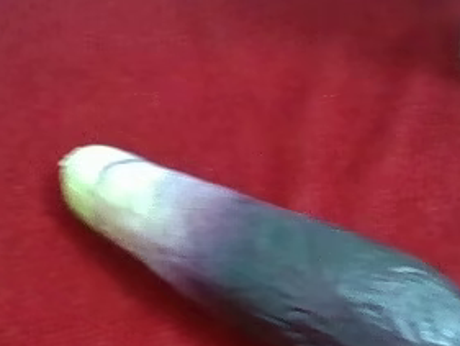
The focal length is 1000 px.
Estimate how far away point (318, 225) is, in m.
0.300
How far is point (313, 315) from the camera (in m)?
0.286
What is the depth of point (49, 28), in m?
0.395
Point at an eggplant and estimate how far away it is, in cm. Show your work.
Location: (359, 309)
Edges: (249, 331), (295, 212)
Apparent span = √((295 - 249)² + (331 - 212)²) = 128 px
Real span ≈ 3.9 cm
Depth = focal length · real span / apparent span = 1000 · 3.9 / 128 = 30.5 cm
